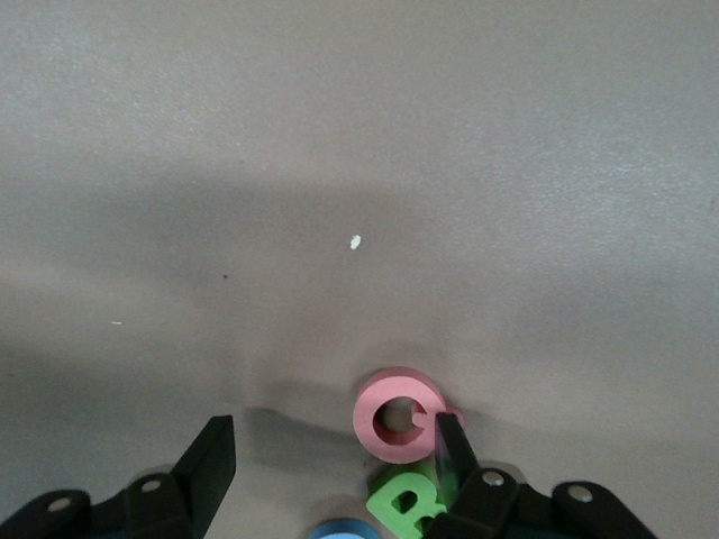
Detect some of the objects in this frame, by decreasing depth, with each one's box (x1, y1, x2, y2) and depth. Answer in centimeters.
1. green letter: [366, 462, 446, 539]; 16.1 cm
2. pink letter: [353, 367, 462, 464]; 15.0 cm

